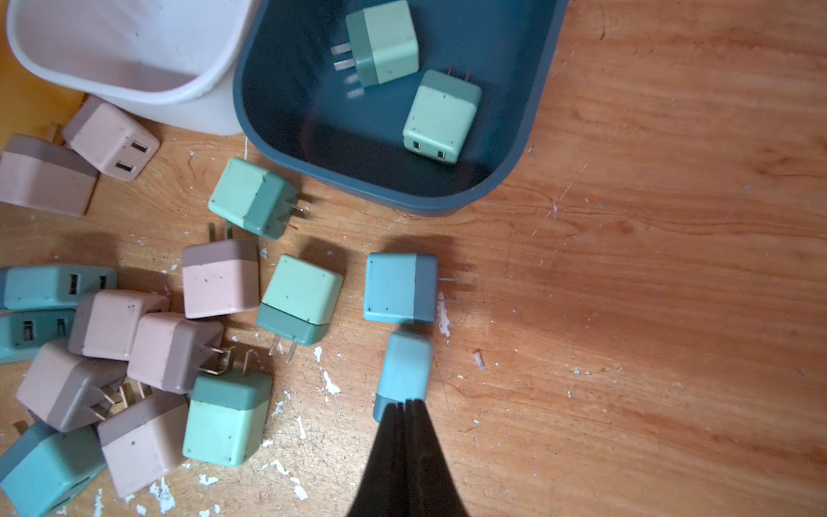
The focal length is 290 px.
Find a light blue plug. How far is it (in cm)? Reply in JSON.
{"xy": [406, 369], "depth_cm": 16.8}
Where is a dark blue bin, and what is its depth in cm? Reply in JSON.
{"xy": [328, 135], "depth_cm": 22.2}
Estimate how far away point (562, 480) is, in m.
0.18
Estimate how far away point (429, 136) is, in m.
0.19
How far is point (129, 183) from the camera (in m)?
0.24
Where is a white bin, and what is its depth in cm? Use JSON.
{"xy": [150, 54], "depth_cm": 24.7}
